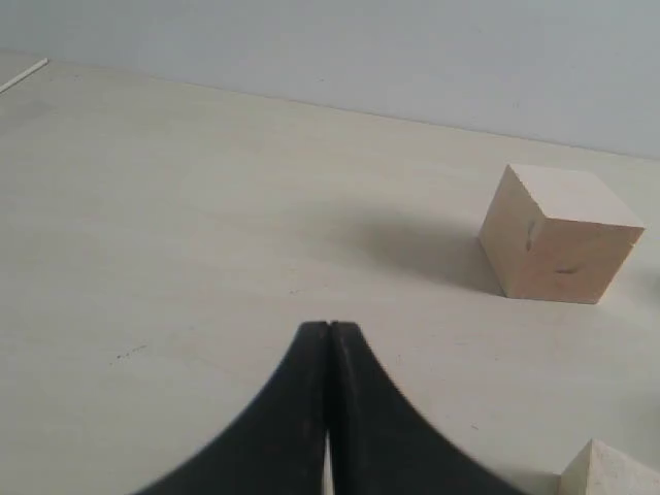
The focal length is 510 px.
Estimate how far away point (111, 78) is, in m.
0.636
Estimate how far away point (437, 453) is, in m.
0.068
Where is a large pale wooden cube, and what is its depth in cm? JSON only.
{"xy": [557, 235], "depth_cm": 37.2}
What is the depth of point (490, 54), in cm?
60.0
